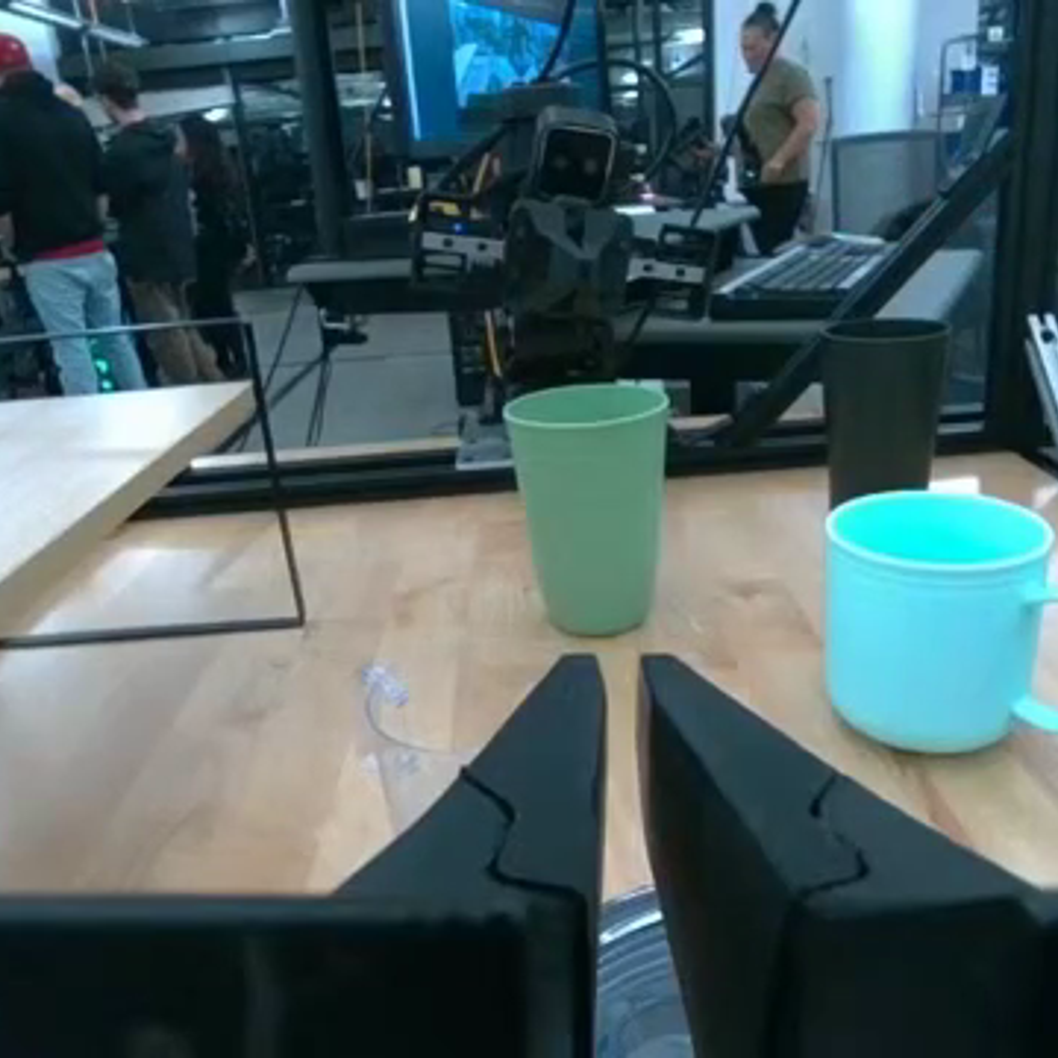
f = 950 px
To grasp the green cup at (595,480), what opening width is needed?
6.9cm

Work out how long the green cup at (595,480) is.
13.7cm

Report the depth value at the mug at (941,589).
35.2cm

